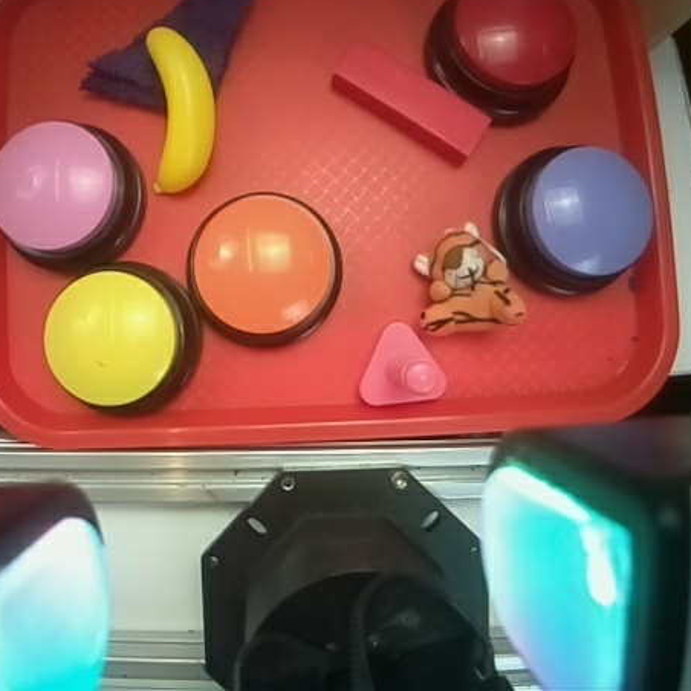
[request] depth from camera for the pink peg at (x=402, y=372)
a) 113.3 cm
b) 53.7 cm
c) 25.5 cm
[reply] c) 25.5 cm
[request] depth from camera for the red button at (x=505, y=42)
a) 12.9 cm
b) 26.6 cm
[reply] b) 26.6 cm
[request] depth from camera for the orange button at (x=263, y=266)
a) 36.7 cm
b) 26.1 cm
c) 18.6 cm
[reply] b) 26.1 cm
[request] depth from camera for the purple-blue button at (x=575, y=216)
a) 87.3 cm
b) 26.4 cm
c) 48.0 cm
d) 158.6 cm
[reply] b) 26.4 cm
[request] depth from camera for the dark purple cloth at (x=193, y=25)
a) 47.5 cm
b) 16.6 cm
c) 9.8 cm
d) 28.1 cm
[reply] d) 28.1 cm
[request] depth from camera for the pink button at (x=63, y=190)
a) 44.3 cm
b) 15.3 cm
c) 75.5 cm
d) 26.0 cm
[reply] d) 26.0 cm
